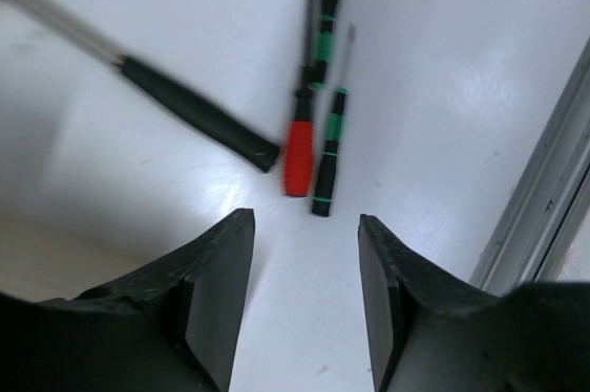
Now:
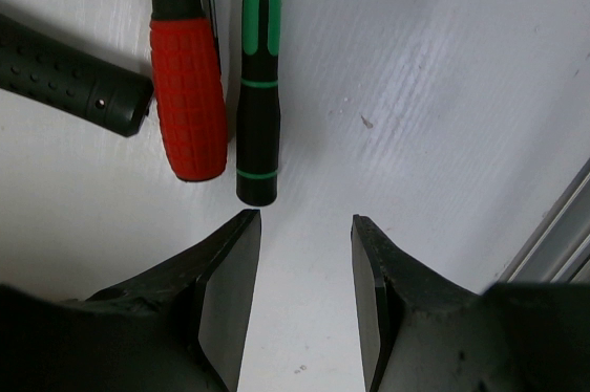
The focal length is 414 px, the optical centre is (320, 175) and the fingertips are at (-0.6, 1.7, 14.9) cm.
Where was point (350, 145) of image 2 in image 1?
[369, 195]
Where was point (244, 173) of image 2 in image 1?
[316, 197]
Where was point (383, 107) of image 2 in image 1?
[386, 176]
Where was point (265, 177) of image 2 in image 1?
[326, 201]
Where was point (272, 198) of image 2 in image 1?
[327, 214]
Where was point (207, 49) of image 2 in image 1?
[312, 135]
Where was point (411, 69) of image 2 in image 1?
[399, 159]
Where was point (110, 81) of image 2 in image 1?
[267, 145]
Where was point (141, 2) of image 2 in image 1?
[284, 116]
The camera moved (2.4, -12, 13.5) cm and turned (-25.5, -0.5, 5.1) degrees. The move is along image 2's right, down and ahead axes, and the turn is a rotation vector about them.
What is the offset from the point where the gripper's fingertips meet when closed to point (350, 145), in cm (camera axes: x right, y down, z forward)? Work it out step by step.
In image 1: (369, 195)
Lens distortion: small
With the camera's turn undone = (369, 195) rotated by (25.5, 0.5, -5.1) degrees = (370, -4)
Parallax in y = -4 - 145 = -149 px
Pixels from centre = -4 - 175 = -179 px
Depth = (focal length × move down - pixels from centre × move ahead) / parallax = (414 × (-12) - (-179) × 13.5) / (-149) = (-4968 - (-2416.5)) / (-149) = -2551.5 / (-149) = 17.1 cm
Right of the camera = (x - centre x) × depth / focal length = (350 - 320) × 17.1 / 414 = 1.2 cm
Down from the camera = (y - centre y) × depth / focal length = (145 - 175) × 17.1 / 414 = -1.2 cm
From the fingertips = (right, down, depth) - fingertips = (1.2, -1.2, 17.1) - (-0.6, 1.7, 14.9) = (1.8, -2.9, 2.2) cm
Between the fingers? no
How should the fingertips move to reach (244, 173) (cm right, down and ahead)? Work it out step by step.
In image 1: (316, 197)
Lens distortion: small
With the camera's turn undone = (316, 197) rotated by (25.5, 0.5, -5.1) degrees = (313, 4)
Parallax in y = 4 - 173 = -169 px
Pixels from centre = 4 - 175 = -171 px
Depth = (focal length × move down - pixels from centre × move ahead) / parallax = (414 × (-12) - (-171) × 13.5) / (-169) = (-4968 - (-2308.5)) / (-169) = -2659.5 / (-169) = 15.7 cm
Right of the camera = (x - centre x) × depth / focal length = (244 - 320) × 15.7 / 414 = -2.9 cm
Down from the camera = (y - centre y) × depth / focal length = (173 - 175) × 15.7 / 414 = -0.1 cm
From the fingertips = (right, down, depth) - fingertips = (-2.9, -0.1, 15.7) - (-0.6, 1.7, 14.9) = (-2.3, -1.8, 0.8) cm
Between the fingers? no
